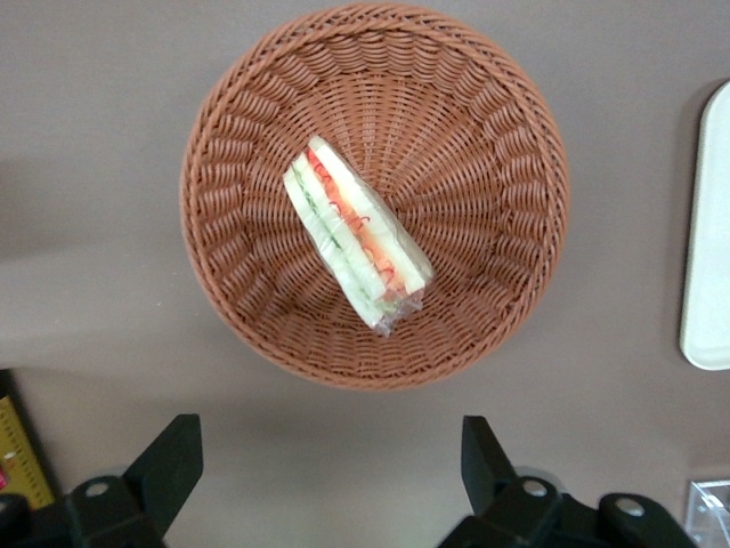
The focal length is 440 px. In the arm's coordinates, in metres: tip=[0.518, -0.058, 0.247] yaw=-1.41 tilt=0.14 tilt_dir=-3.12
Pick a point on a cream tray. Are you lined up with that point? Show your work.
Cream tray: at (710, 228)
Spot straight below the gripper: (351, 301)
Error right in the image ≈ 0.311 m
Error up in the image ≈ 0.024 m
Image right, in the arm's axes = (cos(yaw), sin(yaw)) = (cos(-1.41), sin(-1.41)) = (0.160, -0.987)
Image up, in the arm's axes = (-sin(yaw), cos(yaw)) = (0.987, 0.160)
Move = error right × image right + error up × image up = 0.311 × (0.160, -0.987) + 0.024 × (0.987, 0.160) = (0.073, -0.303) m
Goal = tip + move = (0.518, -0.058) + (0.073, -0.303) = (0.591, -0.361) m
Length of the move = √(0.073² + (-0.303)²) = 0.312 m
Lined up (within 0.02 m)? 0.312 ≥ 0.02, so no
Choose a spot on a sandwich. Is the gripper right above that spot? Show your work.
Sandwich: at (353, 235)
Spot straight below the gripper: (351, 301)
Error right in the image ≈ 0.000 m
Error up in the image ≈ 0.039 m
Image right, in the arm's axes = (cos(yaw), sin(yaw)) = (cos(-1.41), sin(-1.41)) = (0.160, -0.987)
Image up, in the arm's axes = (-sin(yaw), cos(yaw)) = (0.987, 0.160)
Move = error right × image right + error up × image up = 0.000 × (0.160, -0.987) + 0.039 × (0.987, 0.160) = (0.038, 0.006) m
Goal = tip + move = (0.518, -0.058) + (0.038, 0.006) = (0.556, -0.052) m
Length of the move = √(0.038² + 0.006²) = 0.038 m
Lined up (within 0.02 m)? 0.038 ≥ 0.02, so no
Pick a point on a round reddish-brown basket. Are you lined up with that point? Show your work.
Round reddish-brown basket: at (489, 138)
Spot straight below the gripper: (351, 301)
Error right in the image ≈ 0.106 m
Error up in the image ≈ 0.100 m
Image right, in the arm's axes = (cos(yaw), sin(yaw)) = (cos(-1.41), sin(-1.41)) = (0.160, -0.987)
Image up, in the arm's axes = (-sin(yaw), cos(yaw)) = (0.987, 0.160)
Move = error right × image right + error up × image up = 0.106 × (0.160, -0.987) + 0.100 × (0.987, 0.160) = (0.116, -0.089) m
Goal = tip + move = (0.518, -0.058) + (0.116, -0.089) = (0.634, -0.147) m
Length of the move = √(0.116² + (-0.089)²) = 0.146 m
Lined up (within 0.02 m)? 0.146 ≥ 0.02, so no
